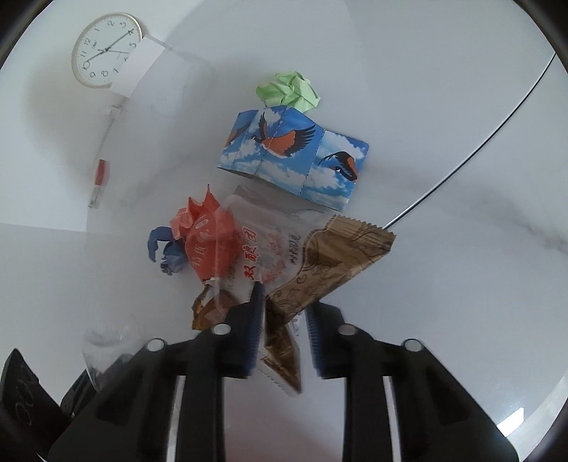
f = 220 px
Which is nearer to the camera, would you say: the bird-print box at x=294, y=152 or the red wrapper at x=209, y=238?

the bird-print box

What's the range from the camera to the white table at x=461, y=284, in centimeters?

about 9.4 centimeters

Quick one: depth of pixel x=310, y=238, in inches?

about 4.2 inches

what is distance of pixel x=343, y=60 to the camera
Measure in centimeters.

about 13.7 centimeters

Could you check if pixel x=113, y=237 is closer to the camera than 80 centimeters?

yep

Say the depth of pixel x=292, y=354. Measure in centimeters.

about 9.7 centimeters

